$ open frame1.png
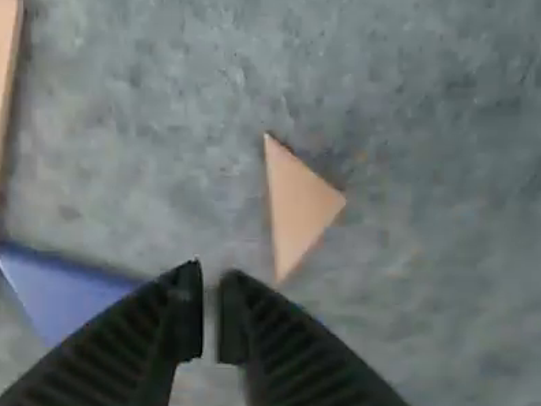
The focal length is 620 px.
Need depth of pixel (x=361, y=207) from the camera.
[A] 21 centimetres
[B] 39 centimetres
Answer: A
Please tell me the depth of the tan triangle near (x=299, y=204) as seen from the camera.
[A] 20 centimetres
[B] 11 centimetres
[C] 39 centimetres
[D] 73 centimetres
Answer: A
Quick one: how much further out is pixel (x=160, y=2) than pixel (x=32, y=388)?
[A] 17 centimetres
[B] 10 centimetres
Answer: B
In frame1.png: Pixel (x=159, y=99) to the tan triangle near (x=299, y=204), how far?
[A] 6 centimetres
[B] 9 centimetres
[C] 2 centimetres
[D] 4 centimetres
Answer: A
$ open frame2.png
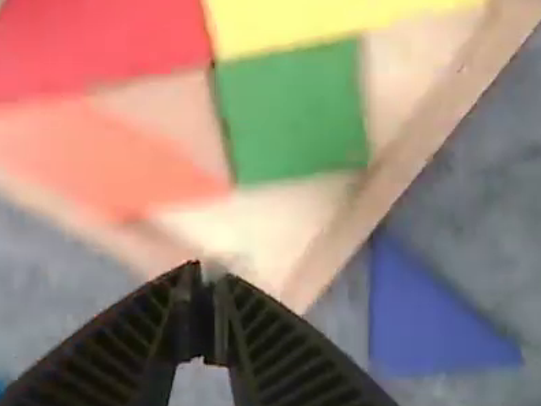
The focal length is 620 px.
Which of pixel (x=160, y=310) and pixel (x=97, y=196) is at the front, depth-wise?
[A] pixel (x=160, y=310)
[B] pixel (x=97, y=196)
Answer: A
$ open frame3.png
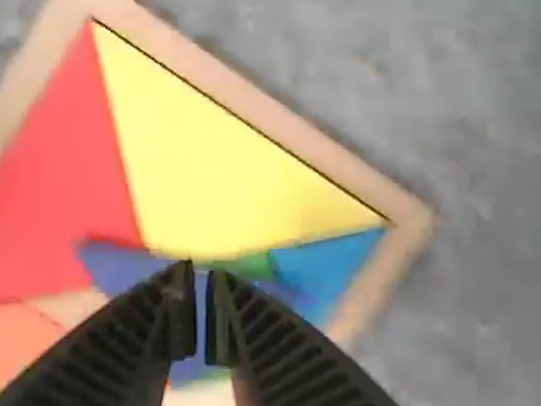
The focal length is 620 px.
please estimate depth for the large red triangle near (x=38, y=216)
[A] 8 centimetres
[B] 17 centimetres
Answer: B
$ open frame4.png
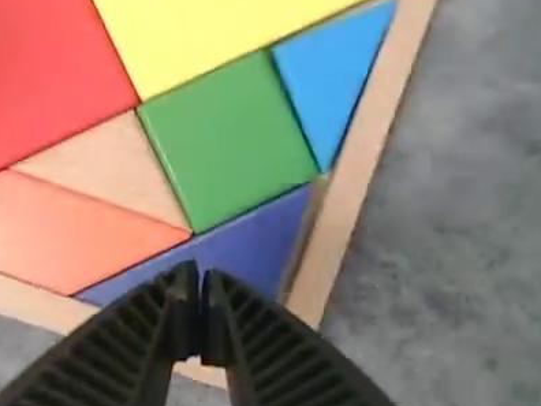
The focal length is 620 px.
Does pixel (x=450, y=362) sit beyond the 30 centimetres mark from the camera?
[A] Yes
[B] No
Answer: B
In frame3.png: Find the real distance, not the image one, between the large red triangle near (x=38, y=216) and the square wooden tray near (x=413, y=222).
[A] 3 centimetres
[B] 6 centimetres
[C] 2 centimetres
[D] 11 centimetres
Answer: D
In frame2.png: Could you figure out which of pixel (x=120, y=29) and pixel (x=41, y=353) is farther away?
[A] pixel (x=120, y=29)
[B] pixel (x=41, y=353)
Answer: B
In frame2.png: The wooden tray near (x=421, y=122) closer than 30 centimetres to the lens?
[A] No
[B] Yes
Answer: B
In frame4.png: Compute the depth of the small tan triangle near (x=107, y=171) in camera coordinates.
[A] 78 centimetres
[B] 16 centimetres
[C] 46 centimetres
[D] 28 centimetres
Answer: B
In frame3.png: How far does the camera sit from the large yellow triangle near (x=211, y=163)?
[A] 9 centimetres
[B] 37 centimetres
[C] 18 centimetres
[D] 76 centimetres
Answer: C
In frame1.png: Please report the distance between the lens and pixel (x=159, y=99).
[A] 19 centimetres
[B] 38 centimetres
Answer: A
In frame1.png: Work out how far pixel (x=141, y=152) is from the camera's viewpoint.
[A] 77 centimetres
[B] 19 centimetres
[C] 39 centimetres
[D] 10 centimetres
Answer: B
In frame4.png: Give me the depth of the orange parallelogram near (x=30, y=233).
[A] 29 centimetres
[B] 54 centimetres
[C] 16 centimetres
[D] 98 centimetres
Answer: C
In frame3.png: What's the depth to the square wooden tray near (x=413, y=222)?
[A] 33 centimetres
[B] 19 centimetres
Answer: B
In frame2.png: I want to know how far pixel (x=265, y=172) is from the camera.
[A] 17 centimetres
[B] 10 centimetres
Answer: A
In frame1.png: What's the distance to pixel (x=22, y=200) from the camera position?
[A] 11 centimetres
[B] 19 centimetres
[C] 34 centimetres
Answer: B
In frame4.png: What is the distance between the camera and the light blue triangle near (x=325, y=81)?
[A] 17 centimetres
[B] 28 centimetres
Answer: A
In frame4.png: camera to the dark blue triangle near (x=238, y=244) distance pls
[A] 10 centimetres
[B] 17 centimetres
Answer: B
